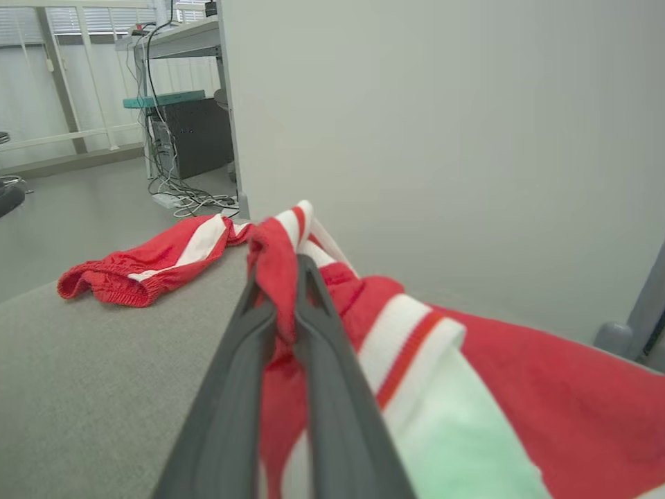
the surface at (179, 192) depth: 1818 mm.
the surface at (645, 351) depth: 539 mm.
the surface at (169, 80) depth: 2426 mm.
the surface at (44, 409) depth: 243 mm.
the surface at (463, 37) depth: 538 mm.
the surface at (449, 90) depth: 578 mm.
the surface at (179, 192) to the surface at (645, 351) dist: 1902 mm.
